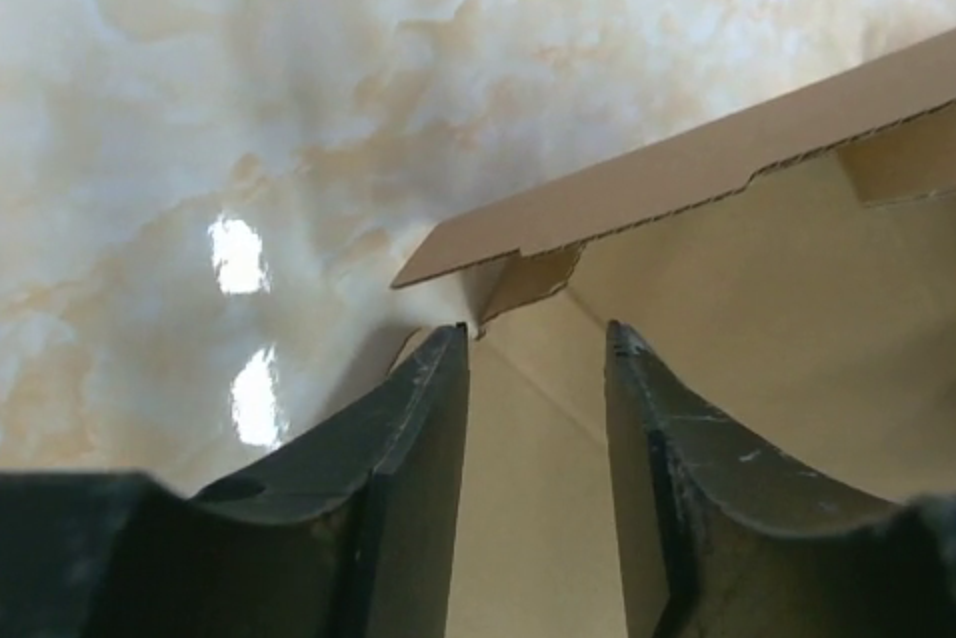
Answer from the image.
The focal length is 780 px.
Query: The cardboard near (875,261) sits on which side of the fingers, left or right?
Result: right
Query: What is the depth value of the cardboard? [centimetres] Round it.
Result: around 21 centimetres
